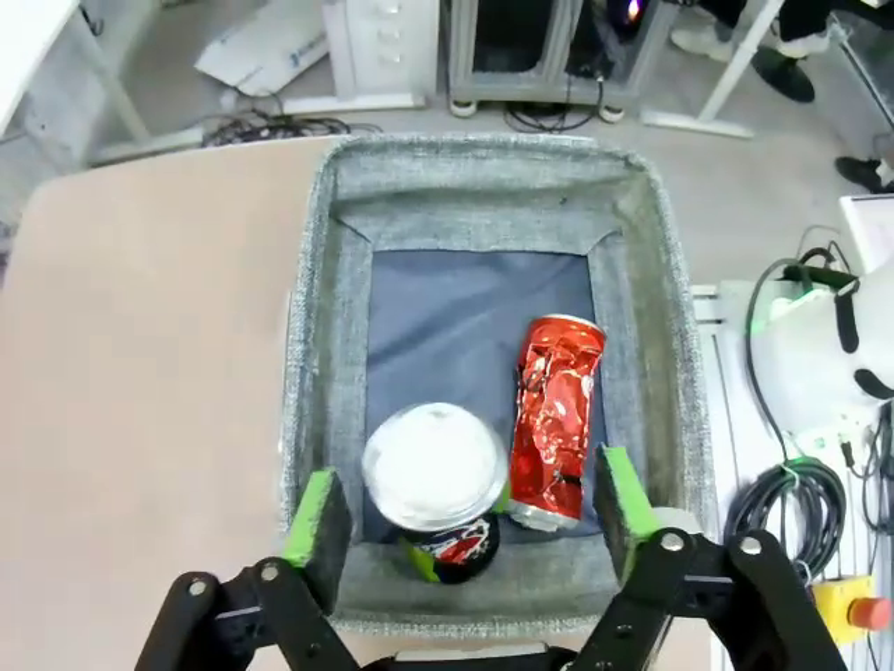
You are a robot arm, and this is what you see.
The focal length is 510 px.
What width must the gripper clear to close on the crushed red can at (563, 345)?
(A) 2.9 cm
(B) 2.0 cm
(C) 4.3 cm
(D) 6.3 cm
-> C
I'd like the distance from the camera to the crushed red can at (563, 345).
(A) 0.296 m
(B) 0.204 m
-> A
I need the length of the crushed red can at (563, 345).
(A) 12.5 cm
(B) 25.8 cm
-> A
